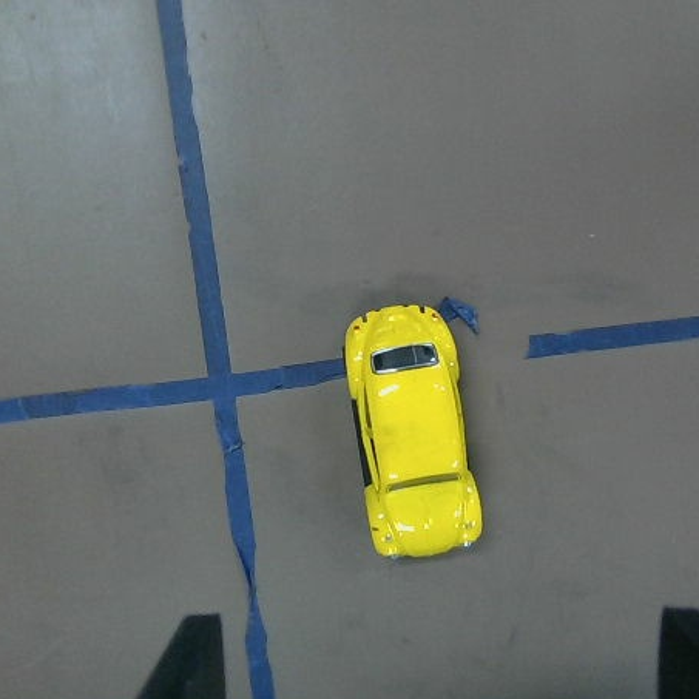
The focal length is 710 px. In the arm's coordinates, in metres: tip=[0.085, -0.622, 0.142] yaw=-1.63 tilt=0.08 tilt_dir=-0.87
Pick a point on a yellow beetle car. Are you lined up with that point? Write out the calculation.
Yellow beetle car: pixel (400, 351)
Where the gripper would land: (397, 502)
Gap right in the picture ≈ 0.002 m
Gap up in the picture ≈ 0.062 m
Picture right, in the arm's axes = (cos(yaw), sin(yaw)) = (cos(-1.63), sin(-1.63)) = (-0.059, -0.998)
Picture up, in the arm's axes = (-sin(yaw), cos(yaw)) = (0.998, -0.059)
Move = gap right * picture right + gap up * picture up = 0.002 * (-0.059, -0.998) + 0.062 * (0.998, -0.059) = (0.062, -0.006) m
Goal = tip + move = (0.085, -0.622) + (0.062, -0.006) = (0.147, -0.628) m
Length of the move = sqrt(0.062^2 + (-0.006)^2) = 0.062 m
Lined up (within 0.02 m)? 0.062 >= 0.02, so no
